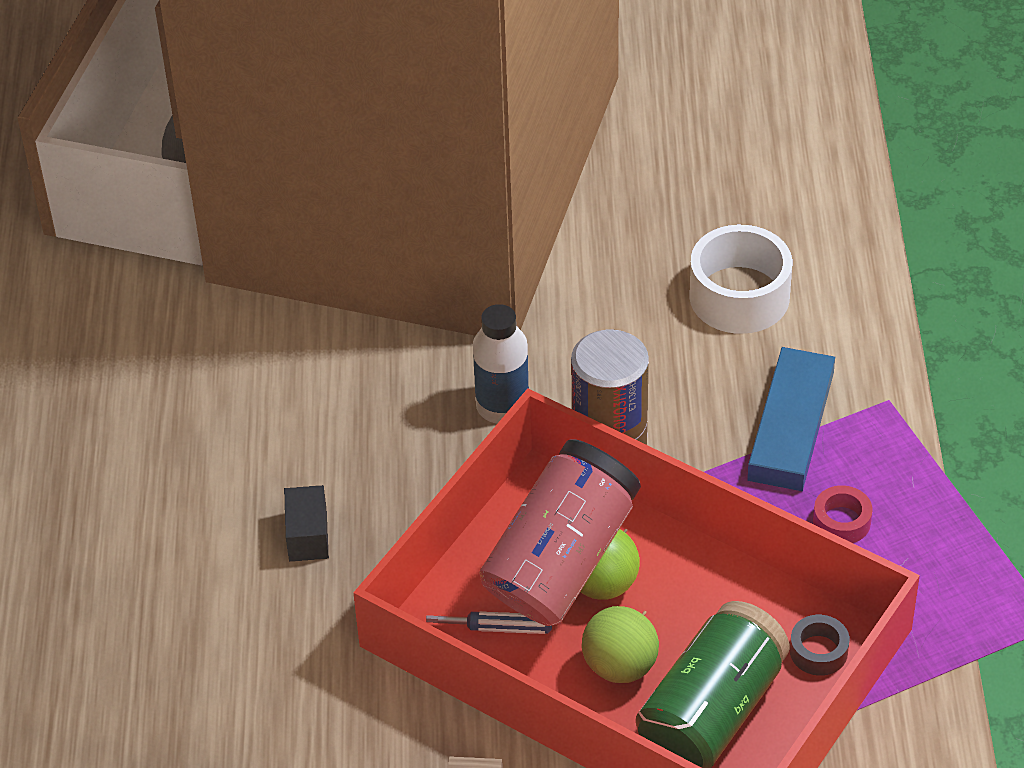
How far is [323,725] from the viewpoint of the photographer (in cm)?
218.7

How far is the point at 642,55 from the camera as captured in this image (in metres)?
2.711

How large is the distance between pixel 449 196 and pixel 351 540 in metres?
0.311

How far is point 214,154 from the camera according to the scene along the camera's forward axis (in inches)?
93.79

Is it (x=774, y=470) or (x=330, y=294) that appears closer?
(x=774, y=470)

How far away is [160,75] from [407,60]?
53.9 centimetres

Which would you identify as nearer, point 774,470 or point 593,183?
point 774,470

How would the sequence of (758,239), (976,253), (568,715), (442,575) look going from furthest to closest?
(976,253) > (758,239) > (442,575) > (568,715)

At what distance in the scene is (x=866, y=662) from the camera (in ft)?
7.026

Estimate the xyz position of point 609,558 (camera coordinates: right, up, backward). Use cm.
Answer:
(8.0, -14.4, -221.3)

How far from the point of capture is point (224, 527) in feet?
7.627

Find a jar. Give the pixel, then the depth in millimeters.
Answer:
(715, 683), 2114 millimeters

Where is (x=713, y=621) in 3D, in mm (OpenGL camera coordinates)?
(163, -192, -2162)

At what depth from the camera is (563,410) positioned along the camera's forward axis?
2302 mm

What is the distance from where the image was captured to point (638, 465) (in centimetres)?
229.0

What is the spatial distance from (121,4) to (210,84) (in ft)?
1.007

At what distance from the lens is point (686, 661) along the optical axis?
2135mm

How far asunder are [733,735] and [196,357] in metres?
0.645
